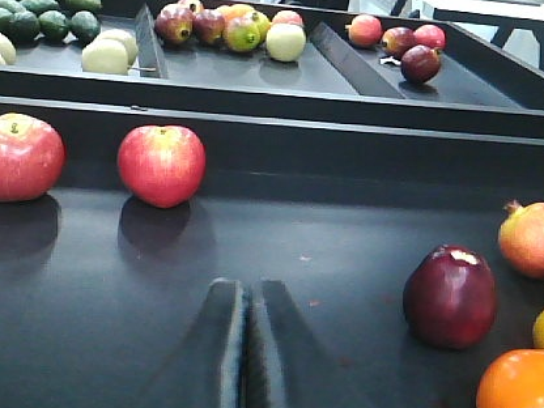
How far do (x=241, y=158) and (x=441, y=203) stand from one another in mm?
266

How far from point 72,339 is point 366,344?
0.806 ft

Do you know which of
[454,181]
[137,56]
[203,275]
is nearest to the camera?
[203,275]

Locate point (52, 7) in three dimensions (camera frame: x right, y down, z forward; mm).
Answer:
(-466, -419, 1344)

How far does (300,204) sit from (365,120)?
241mm

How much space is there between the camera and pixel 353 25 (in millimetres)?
1549

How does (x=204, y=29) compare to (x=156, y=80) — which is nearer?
(x=156, y=80)

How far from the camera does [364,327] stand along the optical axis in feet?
1.933

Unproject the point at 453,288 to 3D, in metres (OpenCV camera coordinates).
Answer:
(0.149, 0.069, 0.545)

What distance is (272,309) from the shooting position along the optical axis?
105 mm

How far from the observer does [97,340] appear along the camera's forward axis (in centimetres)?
52.4

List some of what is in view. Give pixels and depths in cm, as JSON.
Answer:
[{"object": "dark red apple", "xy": [451, 294], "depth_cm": 54.5}]

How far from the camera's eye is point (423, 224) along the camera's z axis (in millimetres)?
790

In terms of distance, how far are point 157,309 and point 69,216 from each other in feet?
0.595

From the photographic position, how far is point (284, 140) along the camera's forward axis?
0.841 metres

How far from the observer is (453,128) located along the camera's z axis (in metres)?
0.997

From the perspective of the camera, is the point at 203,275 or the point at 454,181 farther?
the point at 454,181

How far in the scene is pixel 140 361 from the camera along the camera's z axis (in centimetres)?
51.0
